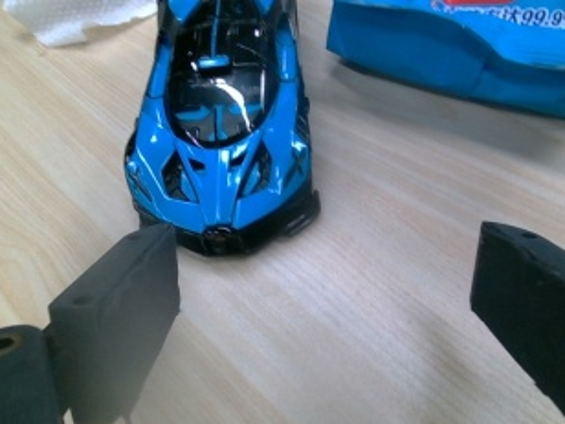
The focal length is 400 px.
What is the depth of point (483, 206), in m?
0.146
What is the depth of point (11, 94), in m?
0.208
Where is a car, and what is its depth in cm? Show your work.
Location: (221, 118)
Opposite edges: (136, 127), (309, 127)
Size in the image = 309 − 136 = 173 px
Physical size ≈ 6.4 cm
Depth = focal length × physical size ÷ size in the image = 400 × 6.4 ÷ 173 = 14.8 cm
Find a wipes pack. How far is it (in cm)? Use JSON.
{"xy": [498, 50], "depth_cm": 13.6}
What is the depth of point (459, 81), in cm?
16.2
